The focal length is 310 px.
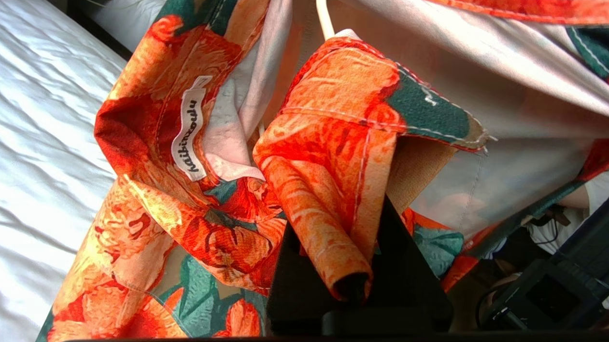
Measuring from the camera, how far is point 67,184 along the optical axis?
0.42 m

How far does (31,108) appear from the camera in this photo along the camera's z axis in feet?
1.62

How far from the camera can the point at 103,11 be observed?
141.8 centimetres

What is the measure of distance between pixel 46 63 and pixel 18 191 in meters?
0.36

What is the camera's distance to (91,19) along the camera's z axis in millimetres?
1460

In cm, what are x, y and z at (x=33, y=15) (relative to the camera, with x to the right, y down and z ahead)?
(-63.0, -36.2, 72.1)

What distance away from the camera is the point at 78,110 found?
0.55 m

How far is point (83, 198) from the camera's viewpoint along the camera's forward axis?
1.357 ft

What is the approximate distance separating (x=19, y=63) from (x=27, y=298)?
492mm

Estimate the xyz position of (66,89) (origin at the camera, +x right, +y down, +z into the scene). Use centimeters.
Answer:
(-44.2, -15.2, 57.4)

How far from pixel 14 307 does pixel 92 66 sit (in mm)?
554

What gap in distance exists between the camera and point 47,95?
536 millimetres

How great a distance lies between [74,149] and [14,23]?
1.377 ft

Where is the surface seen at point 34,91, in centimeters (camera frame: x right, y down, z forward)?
(-46.3, -13.6, 52.8)

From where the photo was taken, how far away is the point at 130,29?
1.39 meters

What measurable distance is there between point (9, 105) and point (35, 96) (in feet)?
0.16

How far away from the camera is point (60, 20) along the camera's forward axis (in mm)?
766
